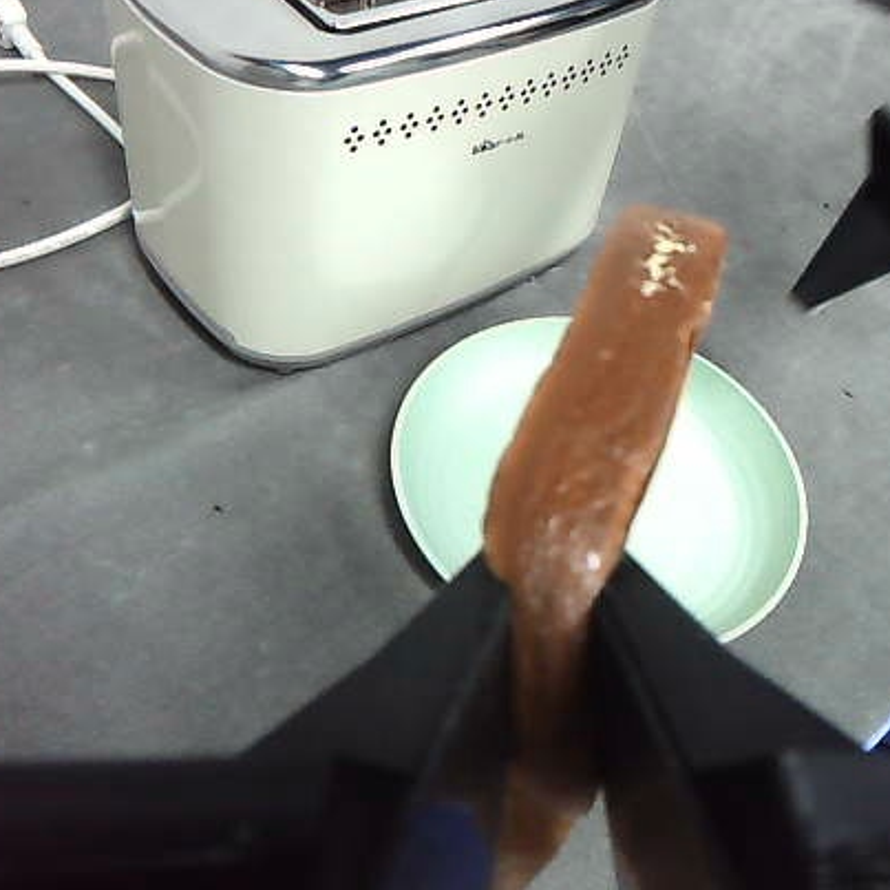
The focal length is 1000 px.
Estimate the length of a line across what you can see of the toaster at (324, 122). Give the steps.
True span: about 24.7 cm
Opposite edges: (127, 147), (633, 84)
Apparent span = sqrt((633 - 127)^2 + (147 - 84)^2) = 510 px
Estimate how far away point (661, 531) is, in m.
0.473
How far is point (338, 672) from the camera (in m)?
0.406
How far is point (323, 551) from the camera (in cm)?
44.2
